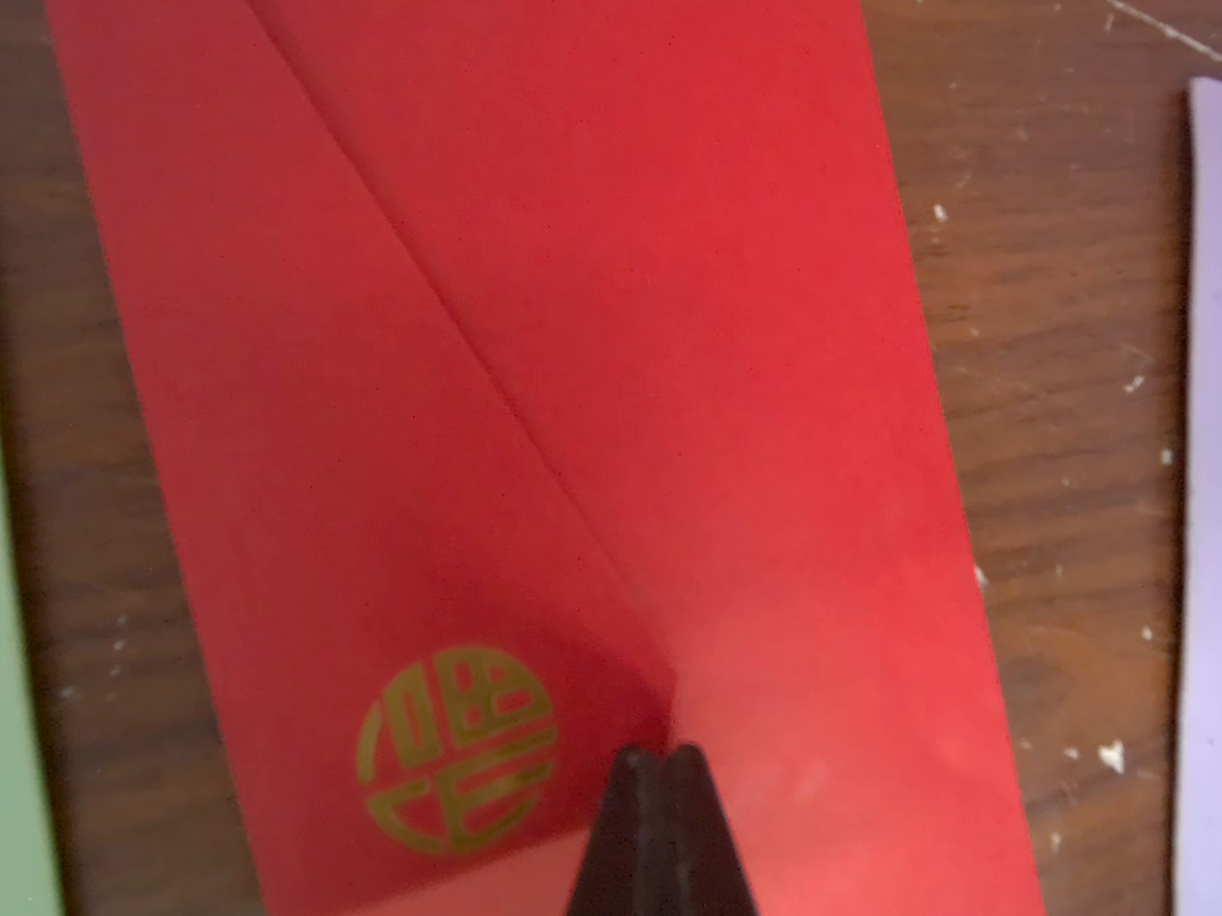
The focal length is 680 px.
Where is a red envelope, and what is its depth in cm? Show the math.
Pixel: (569, 240)
Endpoints: (161, 481), (924, 322)
Apparent span = √((924 − 161)² + (481 − 322)²) = 779 px
Actual span ≈ 10.8 cm
Distance = focal length × actual span ÷ apparent span = 680 × 10.8 ÷ 779 = 9.4 cm
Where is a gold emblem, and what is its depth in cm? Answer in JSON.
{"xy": [457, 748], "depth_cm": 8.8}
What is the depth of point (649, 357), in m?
0.10
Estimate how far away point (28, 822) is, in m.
0.08
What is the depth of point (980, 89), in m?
0.12
